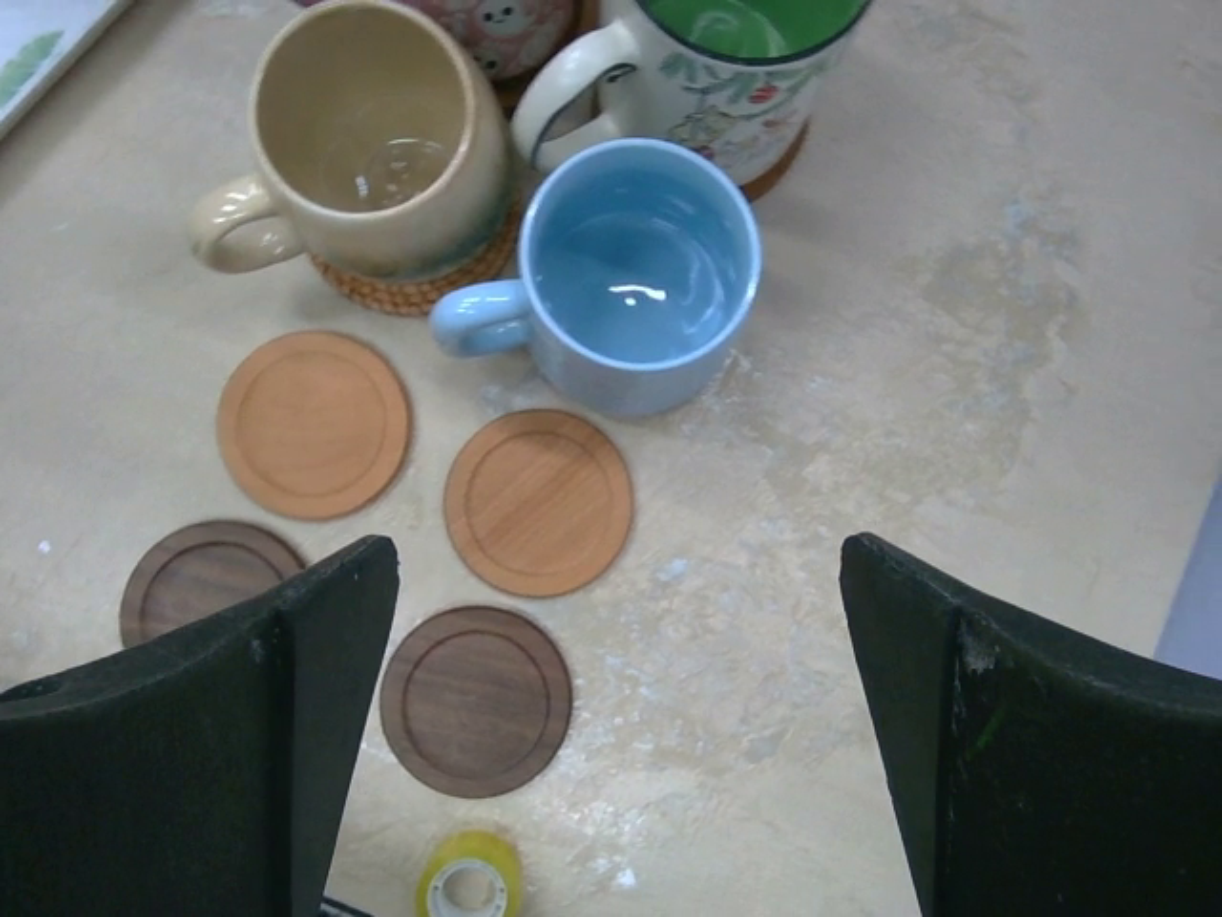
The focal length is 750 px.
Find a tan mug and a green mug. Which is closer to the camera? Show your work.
Tan mug: pixel (384, 172), depth ≈ 34.9 cm
Green mug: pixel (718, 77), depth ≈ 26.7 cm
Comparison: 26.7 < 34.9
Answer: green mug
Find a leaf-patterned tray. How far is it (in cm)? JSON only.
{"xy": [41, 58], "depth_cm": 35.6}
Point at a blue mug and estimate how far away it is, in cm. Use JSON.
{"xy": [631, 300], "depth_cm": 36.5}
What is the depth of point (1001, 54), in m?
0.395
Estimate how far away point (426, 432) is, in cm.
36.4
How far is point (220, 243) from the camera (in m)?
0.292
